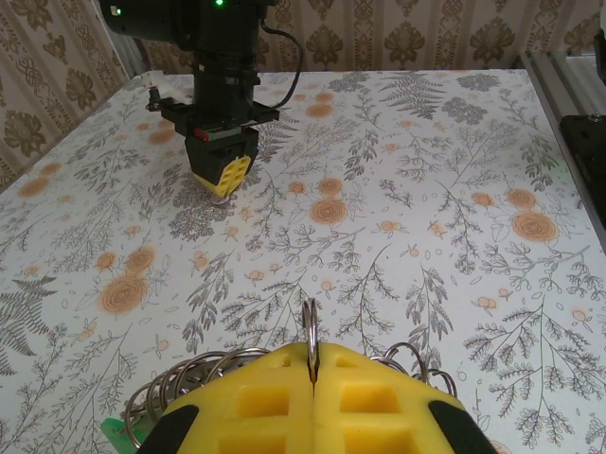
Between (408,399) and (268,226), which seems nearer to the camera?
(408,399)

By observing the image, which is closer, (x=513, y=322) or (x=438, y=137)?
(x=513, y=322)

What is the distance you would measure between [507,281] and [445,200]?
0.111 metres

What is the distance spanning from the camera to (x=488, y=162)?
42.6 cm

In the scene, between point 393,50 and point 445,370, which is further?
point 393,50

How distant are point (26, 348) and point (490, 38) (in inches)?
29.26

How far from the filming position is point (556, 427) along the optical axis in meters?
0.237

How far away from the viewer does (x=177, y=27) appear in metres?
0.310

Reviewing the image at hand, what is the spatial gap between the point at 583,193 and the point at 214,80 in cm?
38.4

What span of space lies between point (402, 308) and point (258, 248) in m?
0.152

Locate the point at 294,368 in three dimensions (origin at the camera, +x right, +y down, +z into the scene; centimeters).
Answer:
(-0.3, 3.0, 7.7)

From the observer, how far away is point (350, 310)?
313 millimetres

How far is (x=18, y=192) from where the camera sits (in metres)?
0.490

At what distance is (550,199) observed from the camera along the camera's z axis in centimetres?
37.6

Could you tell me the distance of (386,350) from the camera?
0.285 metres

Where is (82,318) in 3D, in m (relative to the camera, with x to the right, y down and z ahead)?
(-0.206, 0.084, 0.338)

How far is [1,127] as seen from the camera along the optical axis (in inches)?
20.83

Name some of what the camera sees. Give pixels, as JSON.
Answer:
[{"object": "thin silvery keyring", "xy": [310, 322]}]
